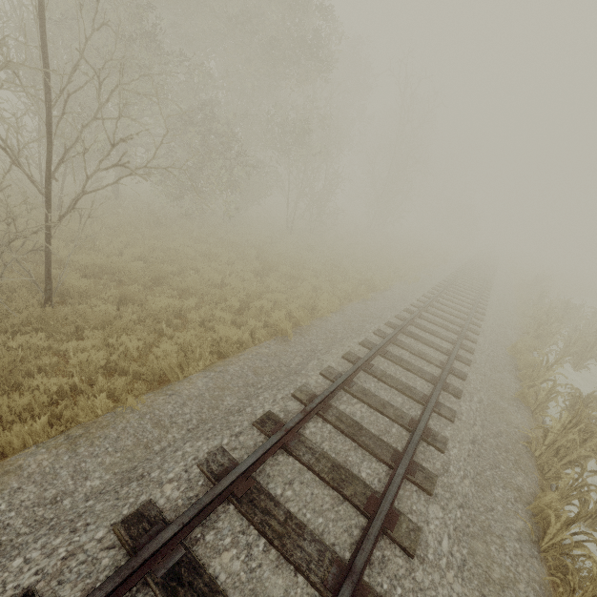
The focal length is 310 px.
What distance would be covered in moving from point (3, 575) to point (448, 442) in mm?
5777

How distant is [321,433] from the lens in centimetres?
476

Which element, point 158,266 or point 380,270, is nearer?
point 158,266

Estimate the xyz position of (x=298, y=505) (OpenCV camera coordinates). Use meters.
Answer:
(0.00, 2.47, 3.64)

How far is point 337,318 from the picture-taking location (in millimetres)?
9320

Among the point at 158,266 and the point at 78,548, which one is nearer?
the point at 78,548

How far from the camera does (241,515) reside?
337 cm

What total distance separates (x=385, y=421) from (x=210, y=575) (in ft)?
11.6

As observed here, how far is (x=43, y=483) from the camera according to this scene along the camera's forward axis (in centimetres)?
329

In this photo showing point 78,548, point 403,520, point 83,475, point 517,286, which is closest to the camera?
point 78,548

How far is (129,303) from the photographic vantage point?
24.5 ft

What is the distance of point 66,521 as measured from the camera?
9.75ft

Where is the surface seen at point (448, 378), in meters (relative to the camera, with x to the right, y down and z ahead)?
(3.62, 1.92, 7.39)

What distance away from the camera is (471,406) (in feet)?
21.5

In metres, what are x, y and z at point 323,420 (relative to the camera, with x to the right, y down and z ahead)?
(0.41, 2.00, 5.03)

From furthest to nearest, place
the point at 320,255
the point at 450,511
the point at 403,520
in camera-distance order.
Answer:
the point at 320,255 → the point at 450,511 → the point at 403,520

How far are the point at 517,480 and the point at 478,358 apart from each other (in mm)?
4262

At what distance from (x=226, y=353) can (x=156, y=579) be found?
4430 mm

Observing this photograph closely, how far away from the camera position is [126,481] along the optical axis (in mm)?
3455

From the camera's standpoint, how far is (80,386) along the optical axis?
16.6 ft

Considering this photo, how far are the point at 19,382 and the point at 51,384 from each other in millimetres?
767

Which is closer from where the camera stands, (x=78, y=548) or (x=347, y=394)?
(x=78, y=548)
